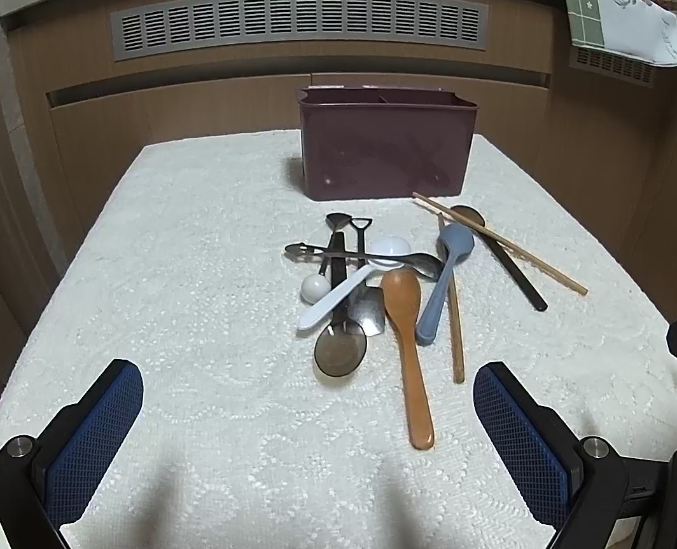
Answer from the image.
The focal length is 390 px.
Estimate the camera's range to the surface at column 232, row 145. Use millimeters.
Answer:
531 millimeters.
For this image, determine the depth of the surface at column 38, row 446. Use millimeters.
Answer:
61 millimeters.
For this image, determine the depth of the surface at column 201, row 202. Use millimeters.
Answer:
401 millimeters.
